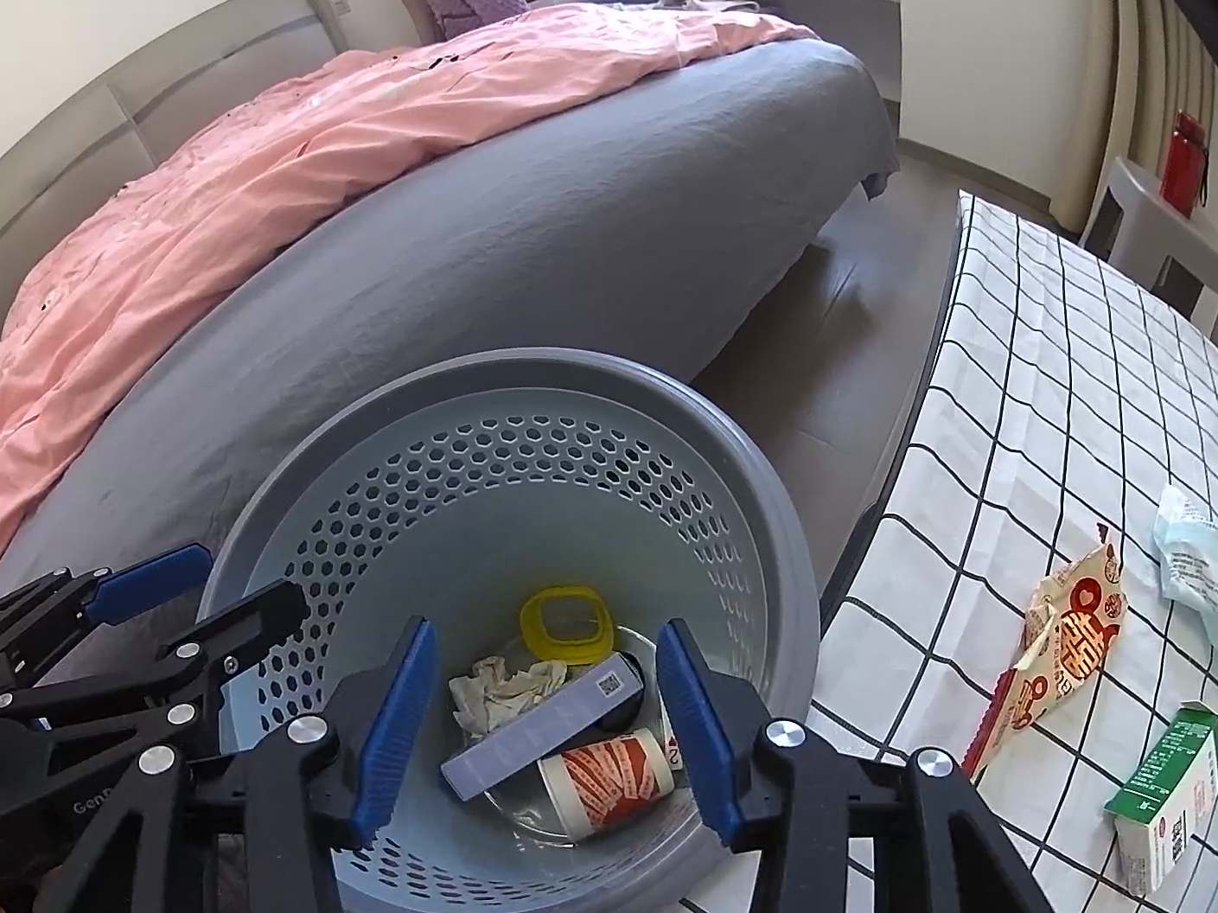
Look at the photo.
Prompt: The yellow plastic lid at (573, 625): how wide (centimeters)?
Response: 7.4

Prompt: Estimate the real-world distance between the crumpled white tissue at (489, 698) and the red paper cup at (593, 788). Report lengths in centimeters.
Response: 11.5

